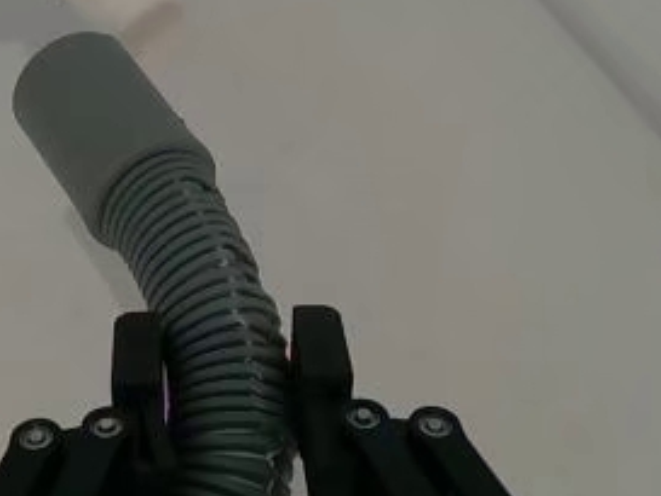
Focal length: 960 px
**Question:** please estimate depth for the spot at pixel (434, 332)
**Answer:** 34.3 centimetres

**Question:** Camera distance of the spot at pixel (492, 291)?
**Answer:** 36.3 centimetres

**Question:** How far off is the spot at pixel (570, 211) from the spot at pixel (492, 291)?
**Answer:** 6.0 centimetres

